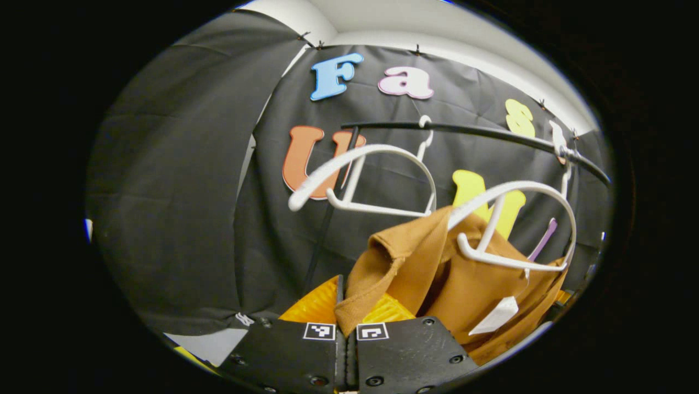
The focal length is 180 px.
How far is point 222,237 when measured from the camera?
22.93 inches

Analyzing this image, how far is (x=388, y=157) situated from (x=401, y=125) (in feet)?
0.961

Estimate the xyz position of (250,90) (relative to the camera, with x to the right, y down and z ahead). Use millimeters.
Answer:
(-404, -498, 506)

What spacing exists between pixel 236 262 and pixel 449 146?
43.41 inches

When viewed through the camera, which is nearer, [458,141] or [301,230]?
[458,141]

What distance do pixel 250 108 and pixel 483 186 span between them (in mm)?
936

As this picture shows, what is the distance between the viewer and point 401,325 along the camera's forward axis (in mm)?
61

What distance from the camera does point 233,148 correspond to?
551mm

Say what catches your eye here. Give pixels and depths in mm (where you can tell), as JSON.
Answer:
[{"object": "black rail", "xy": [481, 132], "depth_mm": 183}, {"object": "brown garment", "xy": [470, 274], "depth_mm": 140}, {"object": "white tag", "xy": [495, 315]}, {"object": "white hanger", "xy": [514, 188]}]

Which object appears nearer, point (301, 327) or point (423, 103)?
point (301, 327)

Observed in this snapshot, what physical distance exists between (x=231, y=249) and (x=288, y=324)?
778 mm

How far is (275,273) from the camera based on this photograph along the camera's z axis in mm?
681

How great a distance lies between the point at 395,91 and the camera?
56.4 centimetres

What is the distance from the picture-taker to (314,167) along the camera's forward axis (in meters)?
0.640

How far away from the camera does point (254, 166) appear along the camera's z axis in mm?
675

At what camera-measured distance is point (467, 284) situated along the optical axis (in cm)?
13.6

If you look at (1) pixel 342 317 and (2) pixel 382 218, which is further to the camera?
(2) pixel 382 218

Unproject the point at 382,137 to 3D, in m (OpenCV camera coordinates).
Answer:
(0.116, -0.236, 0.577)
